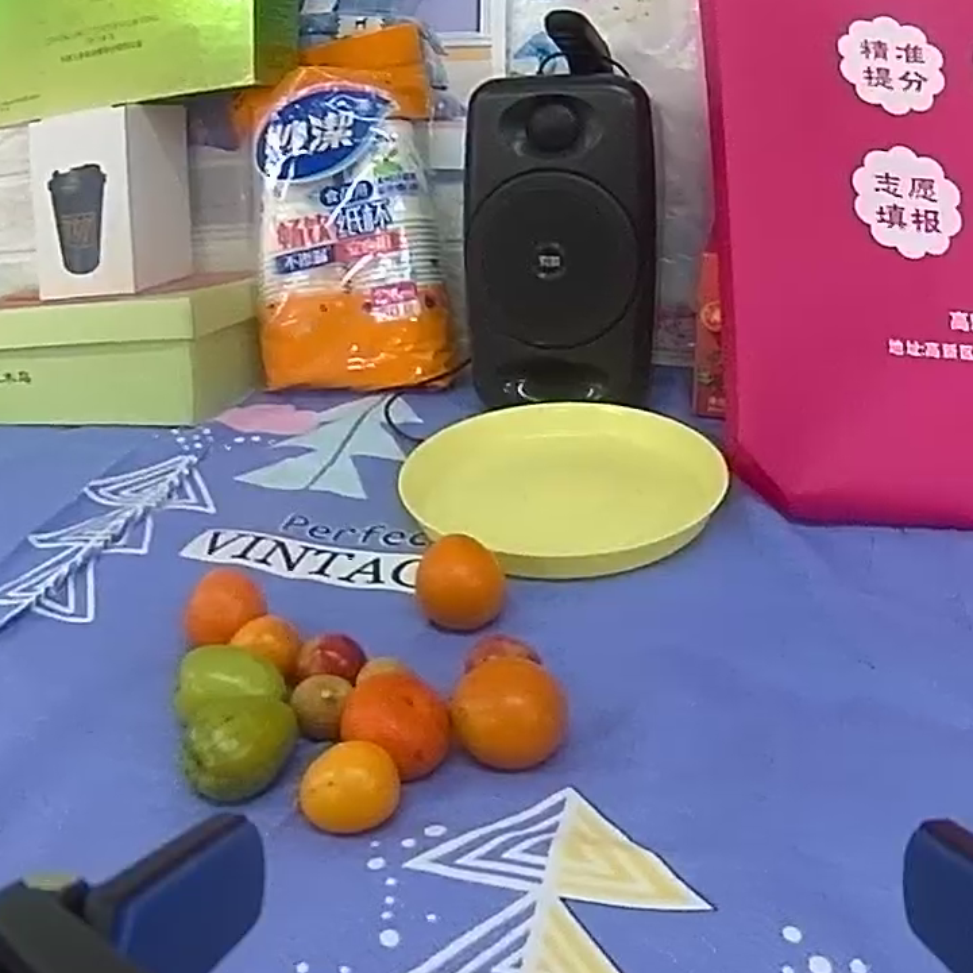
**Question:** In image coordinates where y increases downward, which object has the smaller y value: the large orange near [512, 710] or the black speaker?
**Answer:** the black speaker

**Question:** Would the lens need a shorter focus distance for the black speaker than for the large orange near [512, 710]?
**Answer:** no

**Question:** Turn the image a quarter turn anticlockwise: which of the black speaker or the large orange near [512, 710] is then nearer the left-hand edge?
**Answer:** the black speaker

